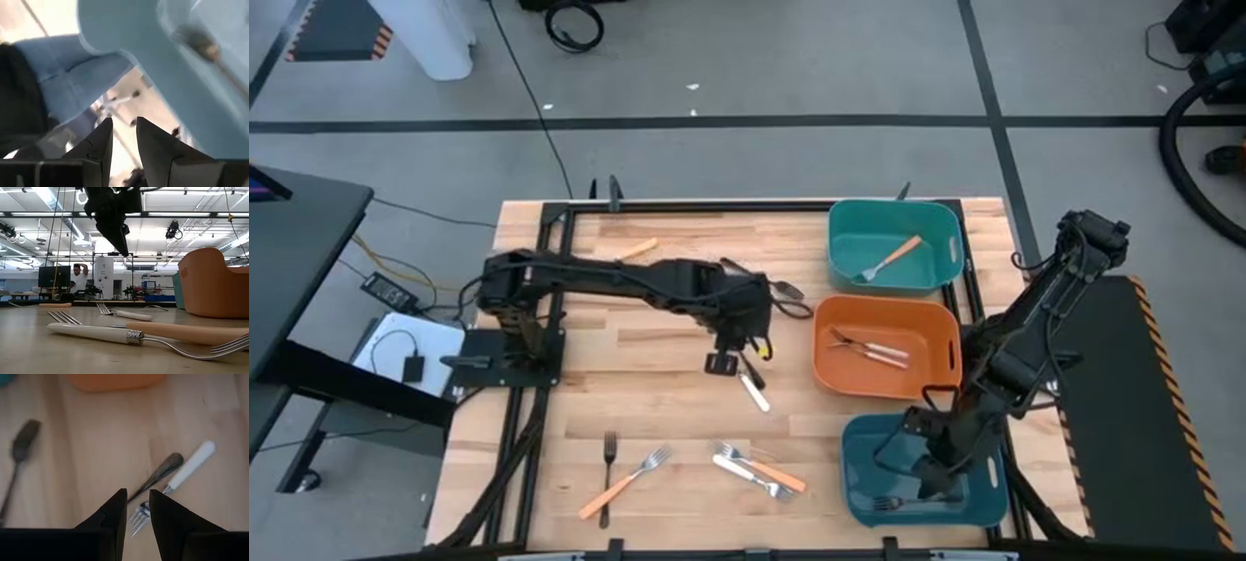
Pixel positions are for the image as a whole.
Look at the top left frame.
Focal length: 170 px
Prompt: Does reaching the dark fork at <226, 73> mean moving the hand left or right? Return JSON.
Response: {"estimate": "right"}

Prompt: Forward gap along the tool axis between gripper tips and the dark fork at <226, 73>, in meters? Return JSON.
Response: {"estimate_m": 0.095}

